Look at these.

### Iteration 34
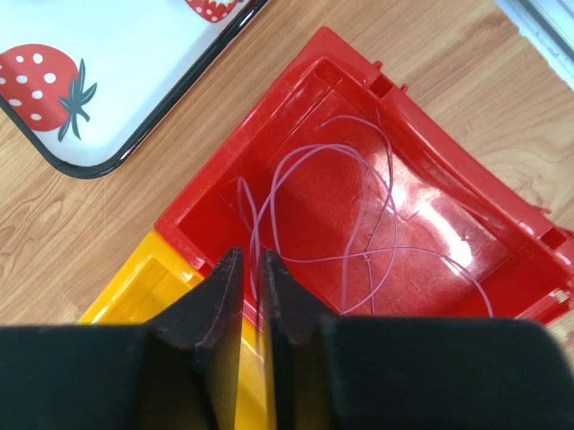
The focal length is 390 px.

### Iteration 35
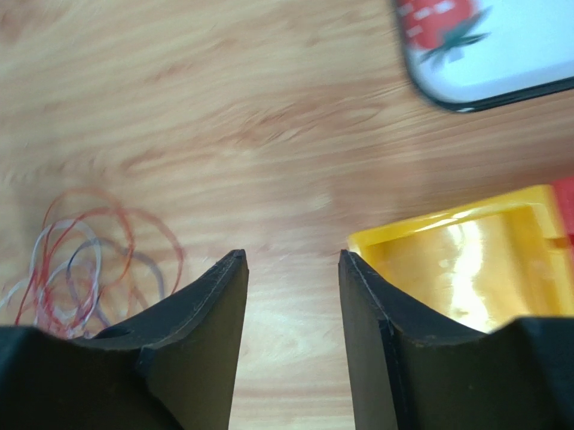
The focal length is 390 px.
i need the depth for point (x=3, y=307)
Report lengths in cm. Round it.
The depth is 46cm.

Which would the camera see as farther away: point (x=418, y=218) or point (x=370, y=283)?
It's point (x=418, y=218).

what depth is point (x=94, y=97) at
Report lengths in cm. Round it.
Point (x=94, y=97) sits about 40cm away.

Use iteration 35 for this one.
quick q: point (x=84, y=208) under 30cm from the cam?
No.

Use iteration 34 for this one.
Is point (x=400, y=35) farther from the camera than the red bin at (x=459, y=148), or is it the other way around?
That's point (x=400, y=35).

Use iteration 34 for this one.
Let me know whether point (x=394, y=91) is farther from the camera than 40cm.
No.

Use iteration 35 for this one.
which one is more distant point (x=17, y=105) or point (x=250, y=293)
My answer is point (x=17, y=105).

